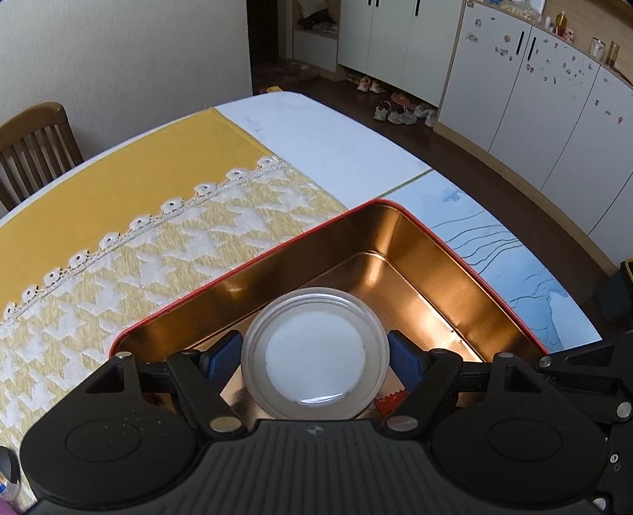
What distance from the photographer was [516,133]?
1.317m

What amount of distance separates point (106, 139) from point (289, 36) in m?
2.267

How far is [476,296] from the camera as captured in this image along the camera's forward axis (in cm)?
15.2

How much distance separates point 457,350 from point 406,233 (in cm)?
8.5

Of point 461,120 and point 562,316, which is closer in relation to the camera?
point 562,316

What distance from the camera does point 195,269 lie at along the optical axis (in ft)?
0.708

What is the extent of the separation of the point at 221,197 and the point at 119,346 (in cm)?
17.5

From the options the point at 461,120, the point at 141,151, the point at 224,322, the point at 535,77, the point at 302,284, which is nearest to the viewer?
the point at 224,322

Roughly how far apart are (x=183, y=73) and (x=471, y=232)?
1.063m

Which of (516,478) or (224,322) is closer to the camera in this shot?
(516,478)

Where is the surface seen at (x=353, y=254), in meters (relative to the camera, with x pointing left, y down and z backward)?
(-0.026, -0.002, -0.209)

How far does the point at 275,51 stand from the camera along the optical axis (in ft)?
7.977

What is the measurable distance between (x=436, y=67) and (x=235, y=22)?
1.275m

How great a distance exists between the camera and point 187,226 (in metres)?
0.241

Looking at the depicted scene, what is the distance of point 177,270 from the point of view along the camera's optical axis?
214 mm

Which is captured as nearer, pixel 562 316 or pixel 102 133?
pixel 562 316

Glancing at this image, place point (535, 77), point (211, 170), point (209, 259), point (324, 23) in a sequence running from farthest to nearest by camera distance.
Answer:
1. point (324, 23)
2. point (535, 77)
3. point (211, 170)
4. point (209, 259)

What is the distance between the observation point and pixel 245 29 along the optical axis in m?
0.867

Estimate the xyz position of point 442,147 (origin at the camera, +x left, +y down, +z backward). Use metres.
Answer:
(-0.785, -0.686, -1.684)

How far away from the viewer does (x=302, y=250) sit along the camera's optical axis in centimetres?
16.6

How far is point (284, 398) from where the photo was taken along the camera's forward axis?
13.3 cm

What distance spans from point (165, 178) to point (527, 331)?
33.0cm

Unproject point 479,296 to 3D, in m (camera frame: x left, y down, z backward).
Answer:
(-0.091, 0.021, -0.150)
